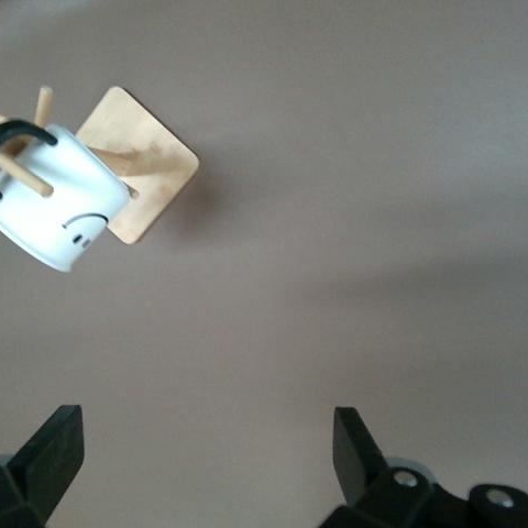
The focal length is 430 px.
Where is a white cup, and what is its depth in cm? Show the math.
Position in the image: (54, 228)
Opposite edges: (13, 240), (93, 154)
Span in the image = √((93 - 13)² + (240 - 154)²) = 117 px
Real span ≈ 9.0 cm
Depth = focal length · real span / span in the image = 430 · 9.0 / 117 = 33.1 cm
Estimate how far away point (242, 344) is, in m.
0.625
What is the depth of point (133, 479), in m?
0.686
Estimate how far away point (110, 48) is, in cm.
58.3
